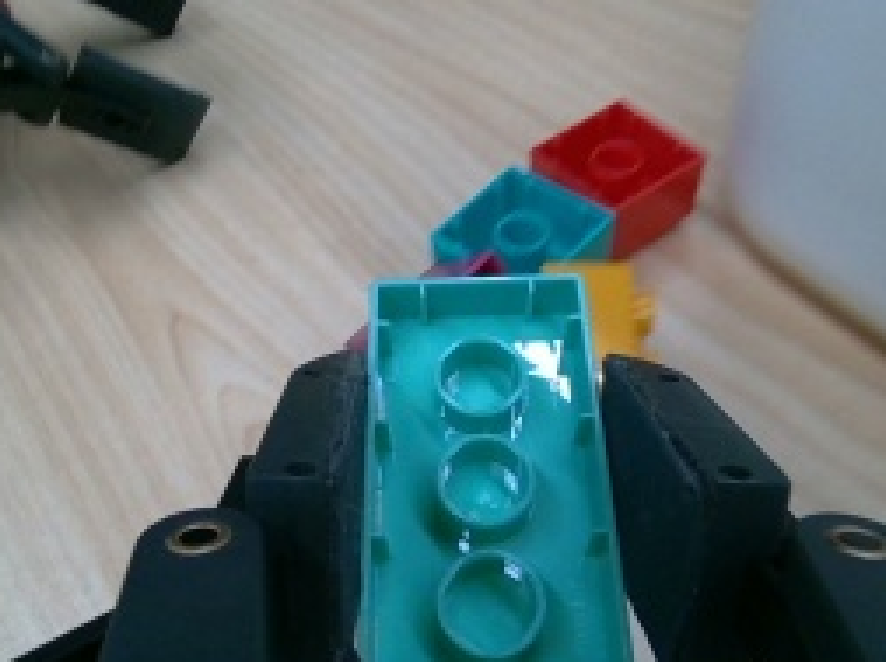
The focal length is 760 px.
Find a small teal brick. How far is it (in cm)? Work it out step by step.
Position in the image: (530, 222)
Opposite edges: (450, 220), (611, 220)
Size in the image = 611 − 450 = 161 px
Physical size ≈ 3.8 cm
Depth = focal length × physical size ÷ size in the image = 760 × 3.8 ÷ 161 = 17.9 cm
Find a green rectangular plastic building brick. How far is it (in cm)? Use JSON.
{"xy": [492, 635], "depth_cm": 8.8}
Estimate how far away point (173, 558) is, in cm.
6.8
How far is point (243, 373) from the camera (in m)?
0.195
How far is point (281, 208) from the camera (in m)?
0.229
